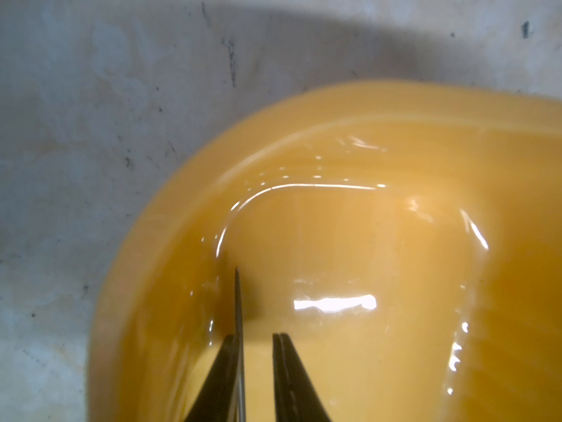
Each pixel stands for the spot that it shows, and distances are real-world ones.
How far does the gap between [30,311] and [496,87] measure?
22.7 cm

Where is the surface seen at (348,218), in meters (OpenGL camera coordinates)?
(0.029, -0.003, -0.105)

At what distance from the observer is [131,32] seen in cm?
8.5

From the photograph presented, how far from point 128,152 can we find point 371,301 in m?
0.124

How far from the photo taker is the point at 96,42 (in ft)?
0.274

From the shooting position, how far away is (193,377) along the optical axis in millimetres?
104

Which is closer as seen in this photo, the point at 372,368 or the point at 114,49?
the point at 114,49

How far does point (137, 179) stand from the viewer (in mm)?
93

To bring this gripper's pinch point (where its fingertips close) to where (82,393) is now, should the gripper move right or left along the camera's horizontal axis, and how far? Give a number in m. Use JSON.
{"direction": "left", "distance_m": 0.086}

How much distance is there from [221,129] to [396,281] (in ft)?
0.335

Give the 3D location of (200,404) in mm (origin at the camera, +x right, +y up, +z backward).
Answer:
(-23, -52, -66)

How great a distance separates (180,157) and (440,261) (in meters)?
0.125

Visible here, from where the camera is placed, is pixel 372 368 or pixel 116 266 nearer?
pixel 116 266

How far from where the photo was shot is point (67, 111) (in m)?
0.085

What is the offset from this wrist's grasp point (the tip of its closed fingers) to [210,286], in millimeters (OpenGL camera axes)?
(-24, 20, -6)

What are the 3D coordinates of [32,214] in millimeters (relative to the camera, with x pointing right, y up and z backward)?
(-101, -1, -88)

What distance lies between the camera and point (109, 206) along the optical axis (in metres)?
0.093

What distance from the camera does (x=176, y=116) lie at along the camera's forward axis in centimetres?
9.3

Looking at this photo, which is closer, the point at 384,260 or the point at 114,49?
the point at 114,49

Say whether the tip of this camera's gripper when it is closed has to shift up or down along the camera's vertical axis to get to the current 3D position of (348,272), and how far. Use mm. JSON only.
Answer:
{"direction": "up", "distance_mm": 24}

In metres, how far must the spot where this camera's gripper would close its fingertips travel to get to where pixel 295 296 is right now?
0.024

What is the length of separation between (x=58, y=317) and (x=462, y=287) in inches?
7.33

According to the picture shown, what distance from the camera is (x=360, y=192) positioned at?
0.340 feet

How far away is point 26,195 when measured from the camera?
8.7cm

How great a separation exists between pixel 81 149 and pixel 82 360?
8.8cm
